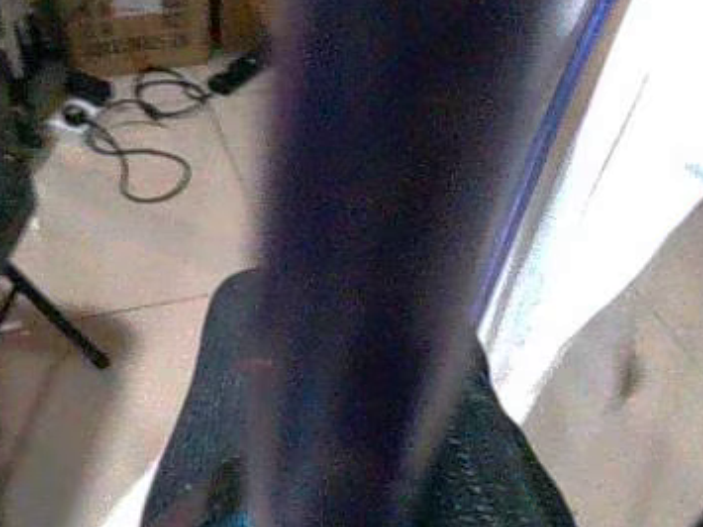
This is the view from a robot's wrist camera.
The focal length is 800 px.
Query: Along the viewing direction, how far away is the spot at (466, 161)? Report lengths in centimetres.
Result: about 6.3 cm
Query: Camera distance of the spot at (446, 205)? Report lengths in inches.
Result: about 2.5 in
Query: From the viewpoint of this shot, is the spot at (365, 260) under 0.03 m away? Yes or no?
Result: no
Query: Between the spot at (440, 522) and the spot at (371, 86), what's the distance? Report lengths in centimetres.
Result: about 3.5 cm
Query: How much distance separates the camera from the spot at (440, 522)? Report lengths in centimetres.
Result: about 6.6 cm
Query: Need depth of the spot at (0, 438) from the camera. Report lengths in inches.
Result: about 40.0 in
